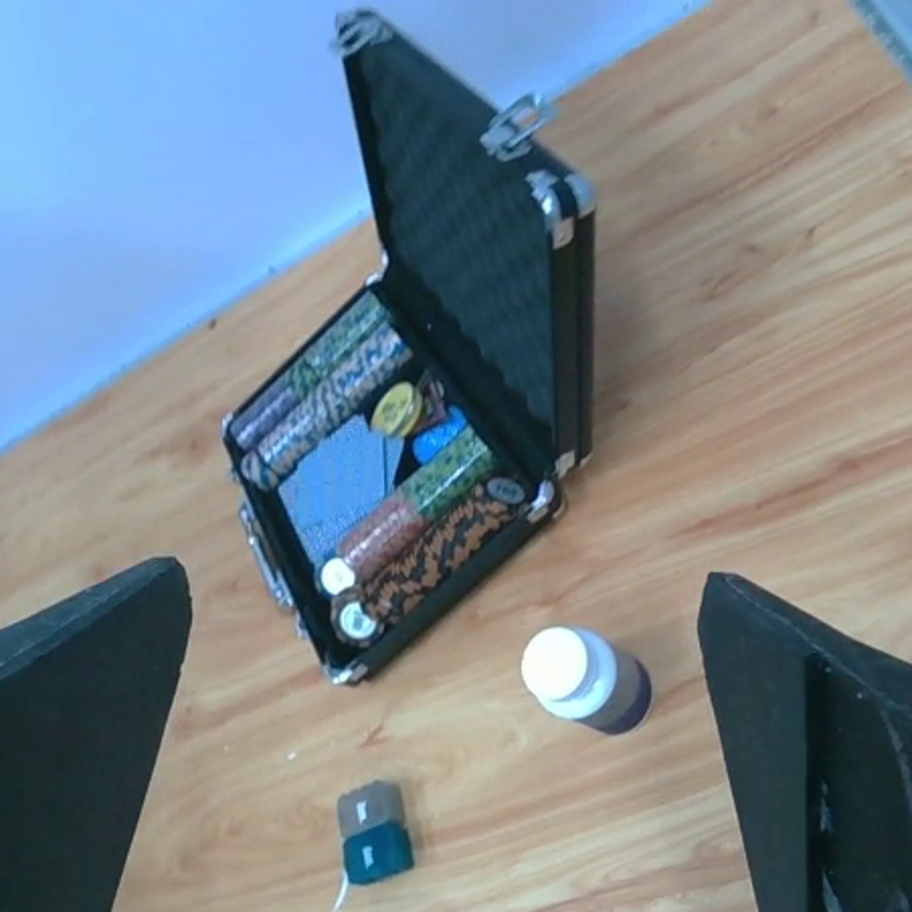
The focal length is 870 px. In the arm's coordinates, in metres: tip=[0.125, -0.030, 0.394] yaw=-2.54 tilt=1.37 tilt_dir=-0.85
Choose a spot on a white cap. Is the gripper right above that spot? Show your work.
White cap: pixel (555, 656)
Spot straight below the gripper: (835, 807)
Error right in the picture ~ -0.116 m
Error up in the picture ~ 0.075 m
Picture right, in the arm's axes = (cos(yaw), sin(yaw)) = (cos(-2.54), sin(-2.54)) = (-0.824, -0.566)
Picture up, in the arm's axes = (-sin(yaw), cos(yaw)) = (0.566, -0.824)
Move = error right * picture right + error up * picture up = -0.116 * (-0.824, -0.566) + 0.075 * (0.566, -0.824) = (0.138, 0.004) m
Goal = tip + move = (0.125, -0.030) + (0.138, 0.004) = (0.263, -0.026) m
Length of the move = sqrt(0.138**2 + 0.004**2) = 0.138 m
Lined up (within 0.02 m)? 0.138 >= 0.02, so no
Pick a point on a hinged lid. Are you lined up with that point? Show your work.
Hinged lid: pixel (478, 193)
Spot straight below the gripper: (835, 807)
Error right in the picture ~ -0.120 m
Error up in the picture ~ 0.346 m
Picture right, in the arm's axes = (cos(yaw), sin(yaw)) = (cos(-2.54), sin(-2.54)) = (-0.824, -0.566)
Picture up, in the arm's axes = (-sin(yaw), cos(yaw)) = (0.566, -0.824)
Move = error right * picture right + error up * picture up = -0.120 * (-0.824, -0.566) + 0.346 * (0.566, -0.824) = (0.295, -0.217) m
Goal = tip + move = (0.125, -0.030) + (0.295, -0.217) = (0.420, -0.247) m
Length of the move = sqrt(0.295**2 + (-0.217)**2) = 0.366 m
Lined up (within 0.02 m)? 0.366 >= 0.02, so no
